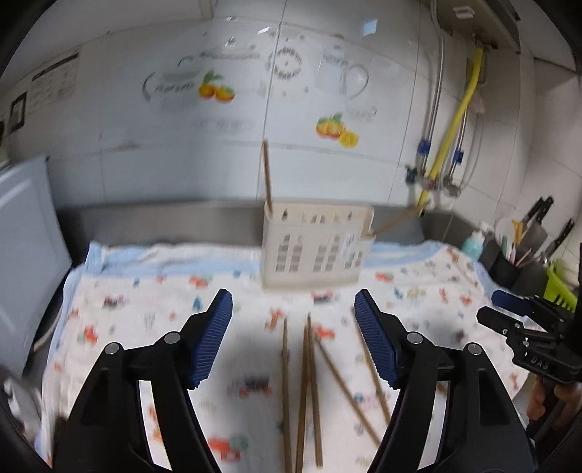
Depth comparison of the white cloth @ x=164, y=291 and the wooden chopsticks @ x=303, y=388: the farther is the white cloth.
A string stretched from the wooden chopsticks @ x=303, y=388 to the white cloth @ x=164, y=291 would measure 27.0 cm.
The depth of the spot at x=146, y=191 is 36.2 cm.
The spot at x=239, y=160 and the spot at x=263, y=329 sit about 29.5 cm from each other.
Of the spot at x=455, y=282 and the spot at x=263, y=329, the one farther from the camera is the spot at x=455, y=282.
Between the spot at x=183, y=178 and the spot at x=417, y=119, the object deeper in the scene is the spot at x=417, y=119.
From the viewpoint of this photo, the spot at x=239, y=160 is 39.2 cm away.
